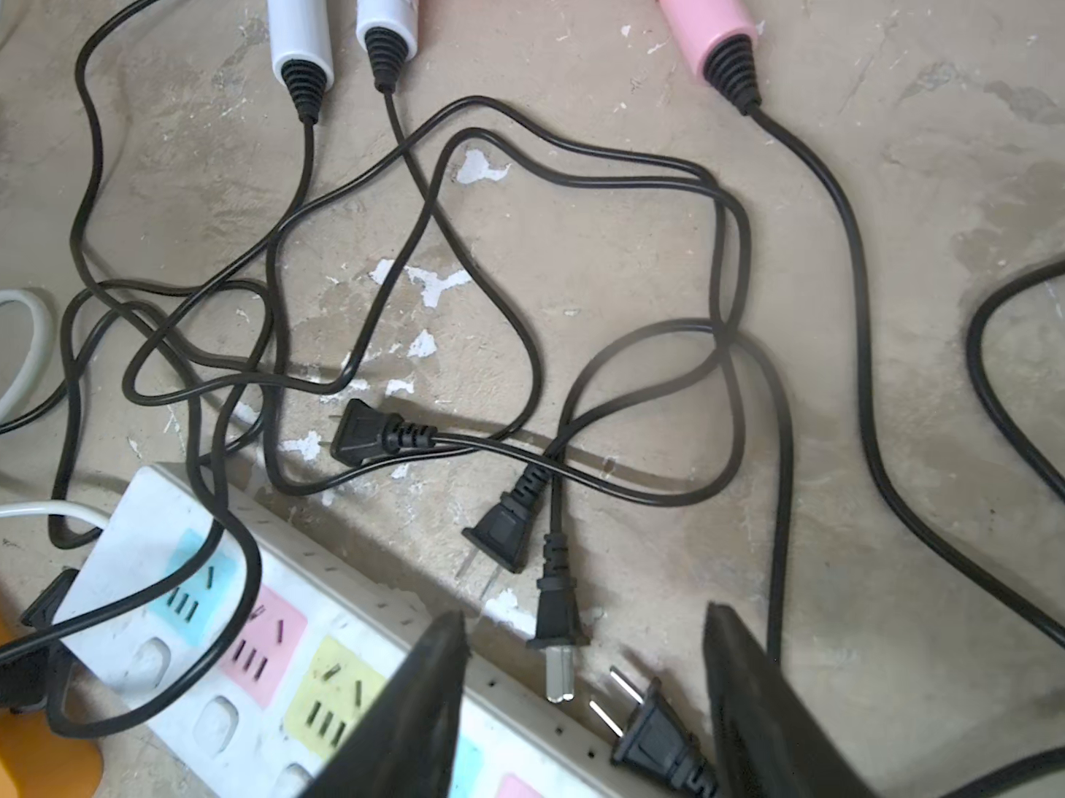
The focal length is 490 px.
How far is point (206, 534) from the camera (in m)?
0.214
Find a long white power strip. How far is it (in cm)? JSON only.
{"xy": [255, 729], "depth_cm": 18.6}
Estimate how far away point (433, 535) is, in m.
0.223
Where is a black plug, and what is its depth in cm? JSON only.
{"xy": [658, 748], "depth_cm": 17.0}
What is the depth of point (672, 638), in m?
0.191
